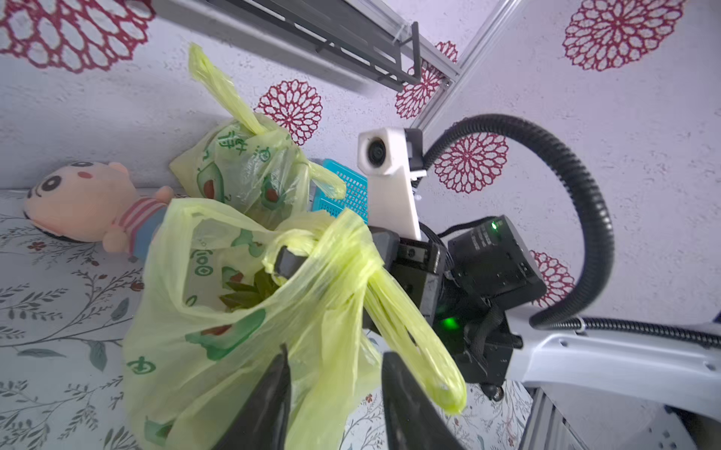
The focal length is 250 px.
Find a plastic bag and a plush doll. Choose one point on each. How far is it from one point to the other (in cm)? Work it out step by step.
Plastic bag: pixel (246, 167), depth: about 32.6 cm
Plush doll: pixel (86, 205), depth: about 30.4 cm
Gap in the image plane: about 19.1 cm
Depth gap = 32.6 - 30.4 = 2.2 cm
Straight-line distance = sqrt(gap in the image plane^2 + depth gap^2) = sqrt(19.1^2 + 2.2^2) = 19.2 cm
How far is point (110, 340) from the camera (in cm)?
30.9
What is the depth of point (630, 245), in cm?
53.7
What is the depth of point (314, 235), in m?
0.145
